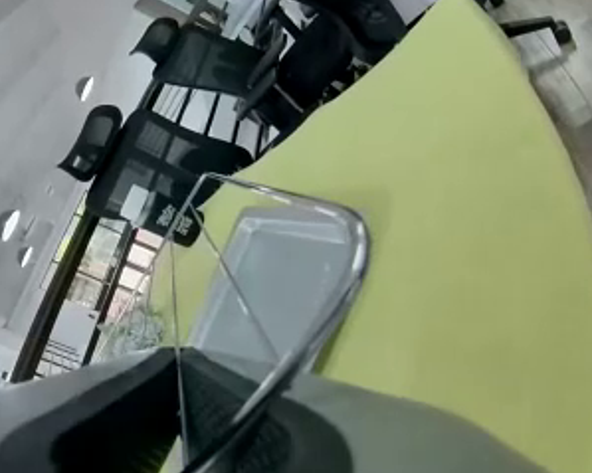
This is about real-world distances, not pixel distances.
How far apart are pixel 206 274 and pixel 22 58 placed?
5455mm

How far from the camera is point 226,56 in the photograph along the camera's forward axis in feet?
4.23

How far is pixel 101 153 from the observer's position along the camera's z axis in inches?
35.97

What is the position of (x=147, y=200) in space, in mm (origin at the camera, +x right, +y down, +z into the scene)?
(-278, -67, 518)

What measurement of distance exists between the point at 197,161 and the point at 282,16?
89.4 cm

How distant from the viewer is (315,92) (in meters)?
1.14

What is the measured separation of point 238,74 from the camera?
1.27 metres

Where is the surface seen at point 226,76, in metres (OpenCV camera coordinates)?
(-0.277, -0.736, 1.241)

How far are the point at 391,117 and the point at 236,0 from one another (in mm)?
1984

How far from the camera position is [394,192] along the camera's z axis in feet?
0.82

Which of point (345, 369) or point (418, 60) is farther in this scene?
point (418, 60)

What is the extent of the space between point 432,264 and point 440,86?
0.15 meters

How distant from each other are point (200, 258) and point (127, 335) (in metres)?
0.19

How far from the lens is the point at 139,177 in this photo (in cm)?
99.5

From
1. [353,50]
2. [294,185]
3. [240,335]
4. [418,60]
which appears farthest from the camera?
[353,50]

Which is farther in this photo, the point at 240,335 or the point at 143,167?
the point at 143,167

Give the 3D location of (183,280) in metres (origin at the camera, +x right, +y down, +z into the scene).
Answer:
(-0.206, 0.086, 0.537)

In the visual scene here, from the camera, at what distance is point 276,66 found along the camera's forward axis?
0.98 m

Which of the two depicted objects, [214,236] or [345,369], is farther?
[214,236]

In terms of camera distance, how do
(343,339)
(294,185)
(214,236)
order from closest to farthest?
1. (343,339)
2. (294,185)
3. (214,236)

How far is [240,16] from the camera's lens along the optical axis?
1548 millimetres

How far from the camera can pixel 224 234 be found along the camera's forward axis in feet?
1.57

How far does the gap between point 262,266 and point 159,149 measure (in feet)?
3.11
